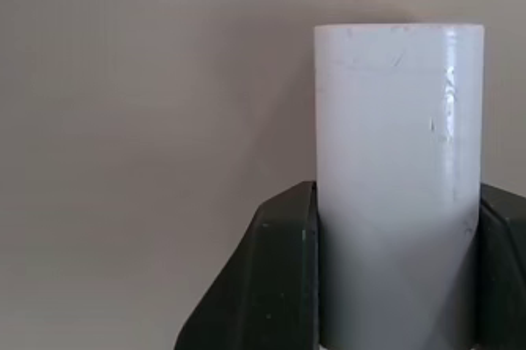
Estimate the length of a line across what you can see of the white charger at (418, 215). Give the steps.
True span ≈ 2.2 cm
Opposite edges: (318, 215), (477, 215)
Apparent span = 477 - 318 = 159 px
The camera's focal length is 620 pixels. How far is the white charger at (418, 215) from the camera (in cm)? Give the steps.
Depth = focal length * true span / apparent span = 620 * 2.2 / 159 = 8.6 cm
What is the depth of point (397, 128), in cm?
8.4
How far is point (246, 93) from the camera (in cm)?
10.5
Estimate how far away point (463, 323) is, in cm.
8.6
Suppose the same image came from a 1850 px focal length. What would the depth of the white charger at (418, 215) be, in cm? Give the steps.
Depth = focal length * true span / apparent span = 1850 * 2.2 / 159 = 25.6 cm
